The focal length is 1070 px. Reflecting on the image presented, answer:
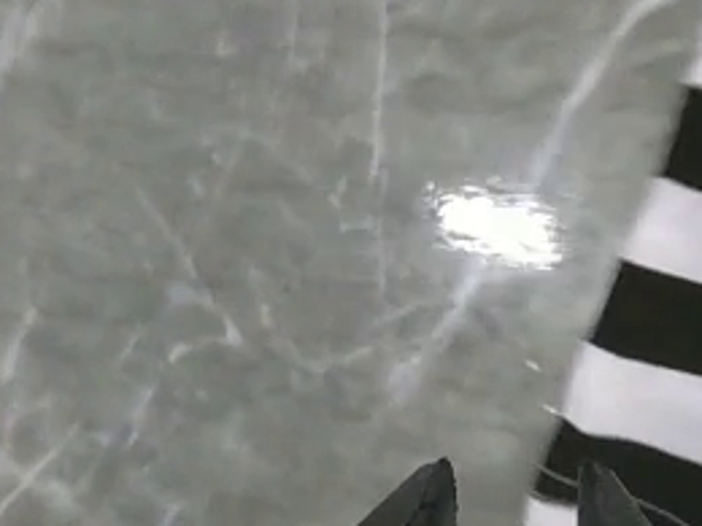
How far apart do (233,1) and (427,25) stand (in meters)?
0.05

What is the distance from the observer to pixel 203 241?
0.900ft

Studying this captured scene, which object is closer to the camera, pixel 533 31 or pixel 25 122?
pixel 533 31

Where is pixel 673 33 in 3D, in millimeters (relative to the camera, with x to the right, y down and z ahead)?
(63, -45, 205)

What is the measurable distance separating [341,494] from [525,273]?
0.08m

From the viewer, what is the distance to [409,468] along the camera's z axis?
25.6 cm

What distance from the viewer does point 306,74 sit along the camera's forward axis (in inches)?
9.84

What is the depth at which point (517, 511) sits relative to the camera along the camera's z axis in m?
0.24

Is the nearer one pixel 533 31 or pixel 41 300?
pixel 533 31

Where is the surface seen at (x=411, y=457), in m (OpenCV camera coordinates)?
(0.015, 0.047, 0.255)

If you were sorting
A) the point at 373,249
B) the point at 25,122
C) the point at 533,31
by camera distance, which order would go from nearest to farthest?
the point at 533,31 → the point at 373,249 → the point at 25,122

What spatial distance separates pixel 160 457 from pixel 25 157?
86mm

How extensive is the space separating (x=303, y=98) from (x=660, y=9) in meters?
0.09

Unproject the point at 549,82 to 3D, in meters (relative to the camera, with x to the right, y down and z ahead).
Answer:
(0.041, -0.037, 0.220)

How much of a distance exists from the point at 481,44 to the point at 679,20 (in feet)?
0.14

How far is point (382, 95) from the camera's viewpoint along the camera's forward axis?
241 mm

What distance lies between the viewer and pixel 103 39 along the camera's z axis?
0.913 feet

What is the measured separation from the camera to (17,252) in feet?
1.01

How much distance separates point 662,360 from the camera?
8.54 inches

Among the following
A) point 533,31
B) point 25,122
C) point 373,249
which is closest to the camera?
point 533,31

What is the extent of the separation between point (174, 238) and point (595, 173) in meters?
0.11

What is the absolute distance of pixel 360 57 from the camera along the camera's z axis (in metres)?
0.24

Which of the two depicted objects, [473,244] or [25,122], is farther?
[25,122]
